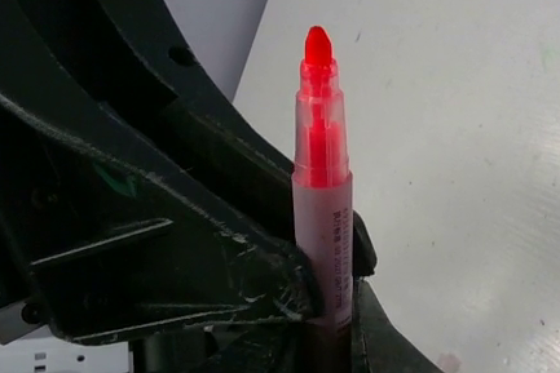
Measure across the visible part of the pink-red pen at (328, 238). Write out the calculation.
Real size ≈ 1.0 cm
Edges: (297, 240), (351, 238)
Size in the image = √((351 − 297)² + (240 − 238)²) = 54 px
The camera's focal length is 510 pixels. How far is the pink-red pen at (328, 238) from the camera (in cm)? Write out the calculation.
Distance = focal length × real size / size in the image = 510 × 1.0 / 54 = 9.4 cm
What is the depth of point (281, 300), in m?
0.10
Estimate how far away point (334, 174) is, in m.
0.09
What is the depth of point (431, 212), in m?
0.41
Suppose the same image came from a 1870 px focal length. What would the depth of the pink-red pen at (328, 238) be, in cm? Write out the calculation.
Distance = focal length × real size / size in the image = 1870 × 1.0 / 54 = 34.6 cm
